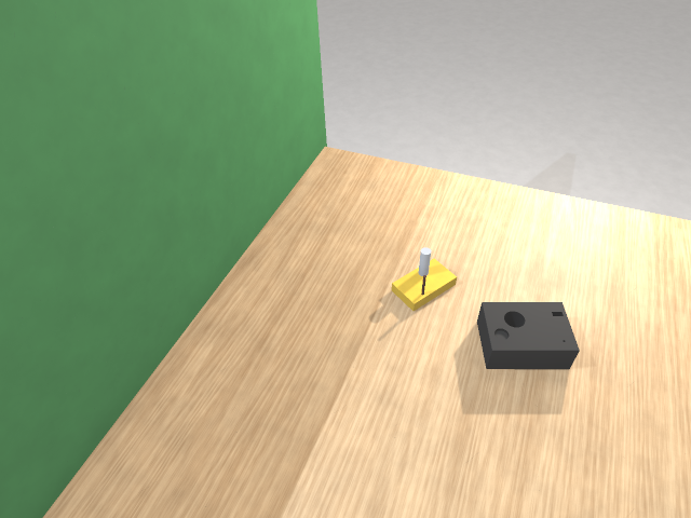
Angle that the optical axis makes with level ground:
46 deg
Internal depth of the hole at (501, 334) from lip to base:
0.2 inches
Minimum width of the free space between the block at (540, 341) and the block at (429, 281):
3.3 inches
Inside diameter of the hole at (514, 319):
1.3 inches
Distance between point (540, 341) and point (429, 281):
8.8 inches
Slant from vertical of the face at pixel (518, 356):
0 deg
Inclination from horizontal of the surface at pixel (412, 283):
0 deg
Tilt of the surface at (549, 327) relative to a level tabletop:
0 deg
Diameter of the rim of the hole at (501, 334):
0.9 inches
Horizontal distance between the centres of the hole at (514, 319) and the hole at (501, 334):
1.6 inches
